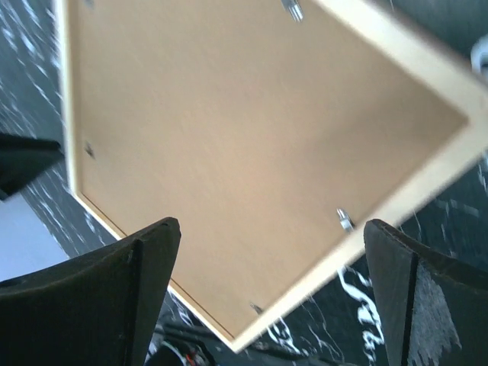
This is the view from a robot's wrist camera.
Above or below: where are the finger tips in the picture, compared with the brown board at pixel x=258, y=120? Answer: below
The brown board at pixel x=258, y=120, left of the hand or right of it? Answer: left
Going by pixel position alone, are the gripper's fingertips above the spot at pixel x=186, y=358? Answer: yes
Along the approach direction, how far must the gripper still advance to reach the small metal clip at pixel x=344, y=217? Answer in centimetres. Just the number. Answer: 6.0
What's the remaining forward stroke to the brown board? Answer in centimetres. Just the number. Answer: 11.8
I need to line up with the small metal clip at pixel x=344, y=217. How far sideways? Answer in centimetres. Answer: right by 5.2
